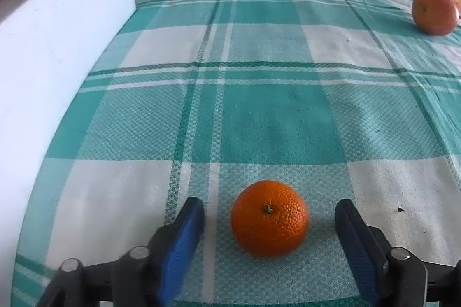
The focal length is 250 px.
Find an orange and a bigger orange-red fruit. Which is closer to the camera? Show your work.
Orange: at (269, 218), depth ≈ 9.8 cm
Bigger orange-red fruit: at (434, 8), depth ≈ 24.1 cm
Comparison: 9.8 < 24.1
Answer: orange
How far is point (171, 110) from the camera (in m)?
0.17
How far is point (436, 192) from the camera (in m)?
0.13
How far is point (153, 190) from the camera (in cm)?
12.7
